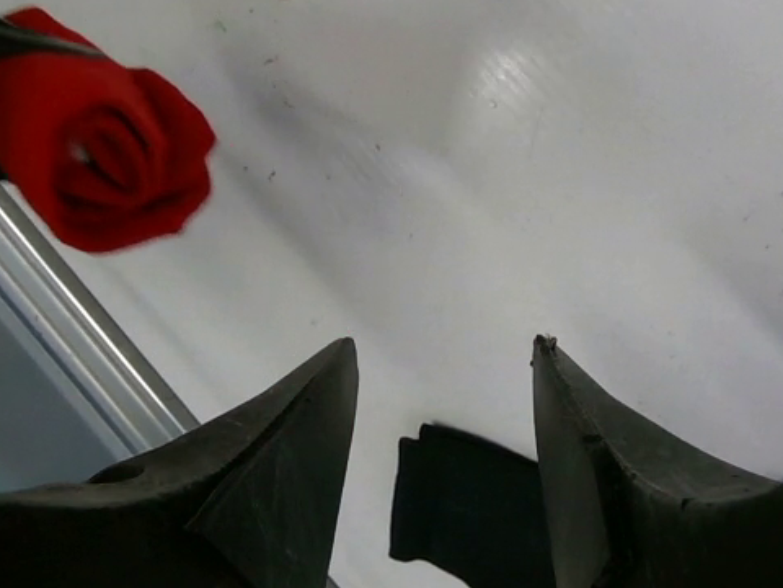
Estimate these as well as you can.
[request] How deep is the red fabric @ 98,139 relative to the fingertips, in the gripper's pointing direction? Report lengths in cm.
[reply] 5.2 cm
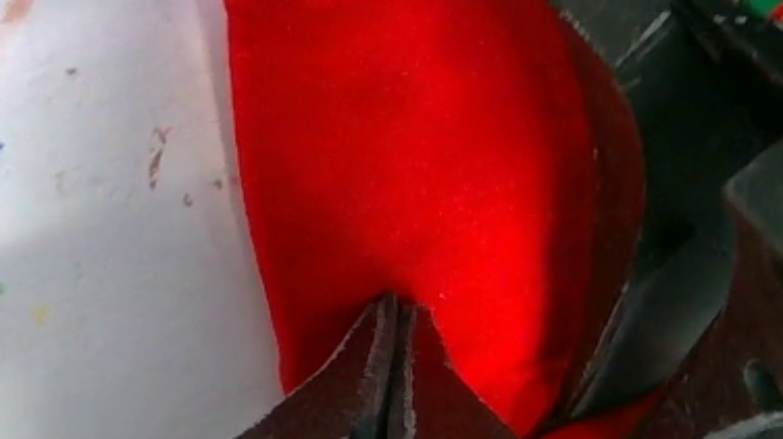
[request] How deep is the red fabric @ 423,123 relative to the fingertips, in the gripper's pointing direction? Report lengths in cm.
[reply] 2.4 cm
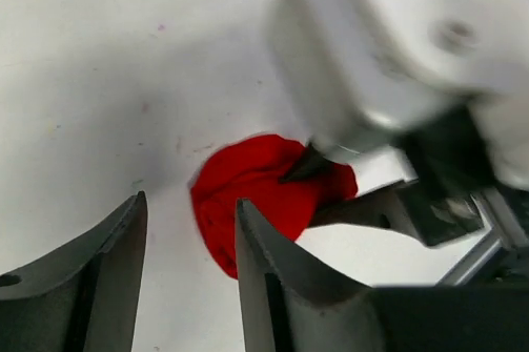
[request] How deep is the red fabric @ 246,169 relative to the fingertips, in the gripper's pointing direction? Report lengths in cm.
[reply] 6.0 cm
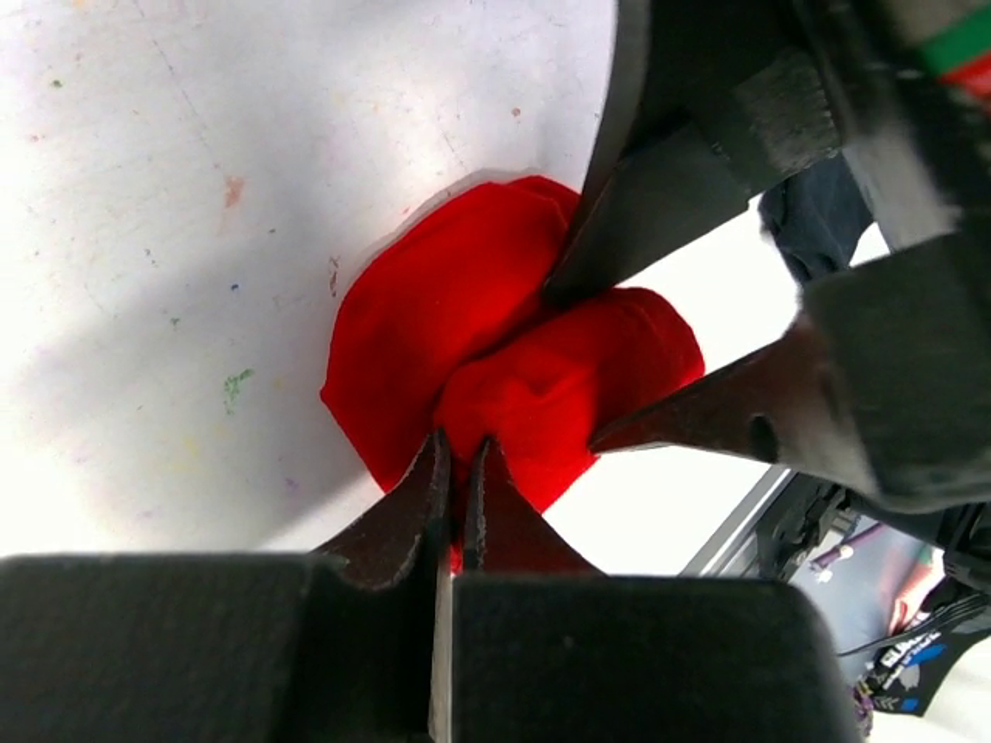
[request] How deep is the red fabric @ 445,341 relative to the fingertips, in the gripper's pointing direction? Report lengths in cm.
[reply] 1.4 cm
